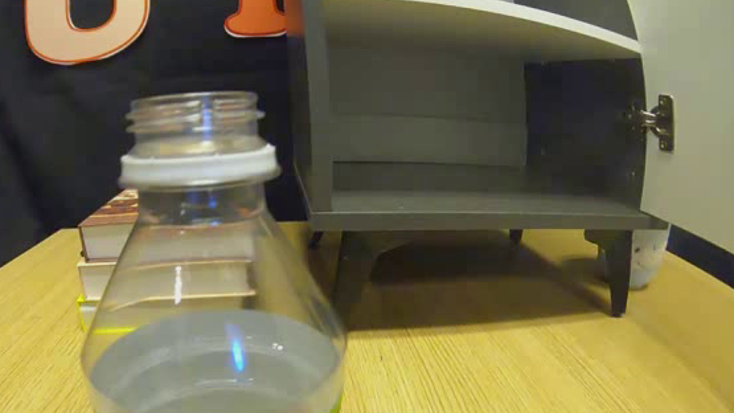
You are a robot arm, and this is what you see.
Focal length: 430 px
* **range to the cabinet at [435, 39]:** 47.3cm.
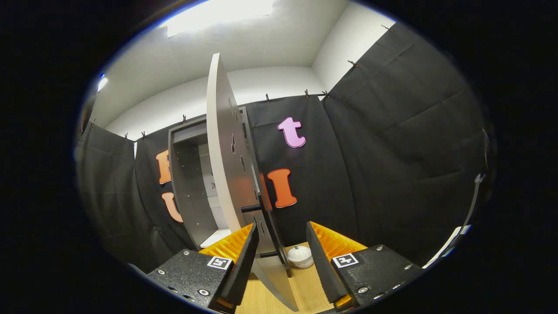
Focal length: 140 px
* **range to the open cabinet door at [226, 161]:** 17.6cm.
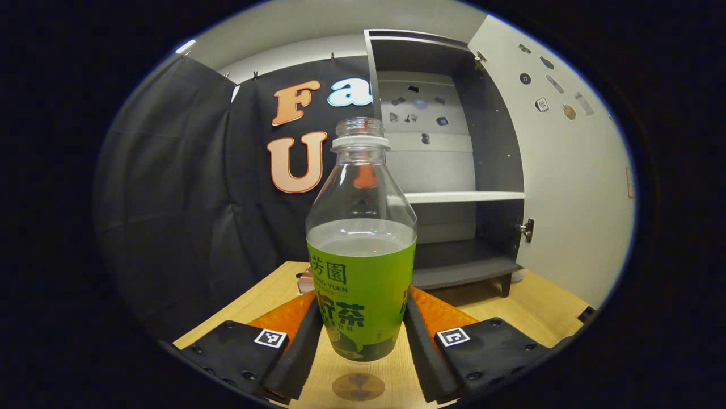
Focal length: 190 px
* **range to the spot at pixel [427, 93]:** 58.1cm.
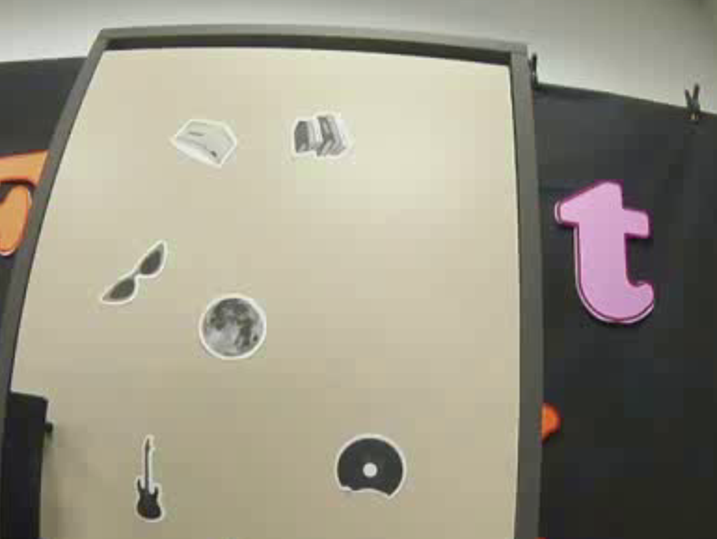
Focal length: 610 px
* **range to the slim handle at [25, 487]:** 34.5cm.
